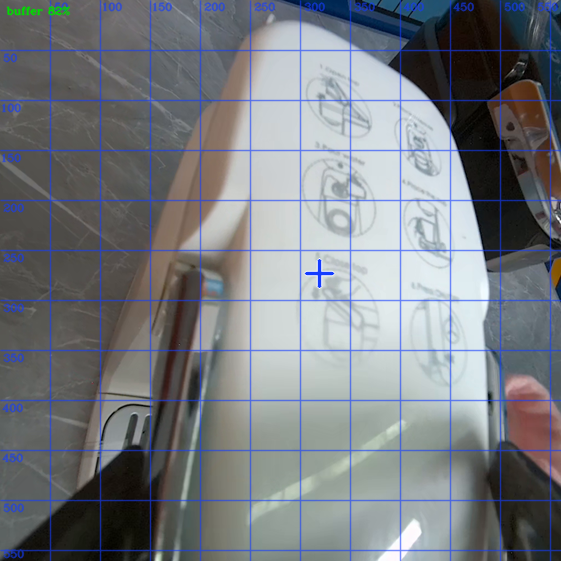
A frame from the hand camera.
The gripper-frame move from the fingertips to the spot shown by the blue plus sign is 0.1cm left, 4.6cm up and 1.2cm forward.
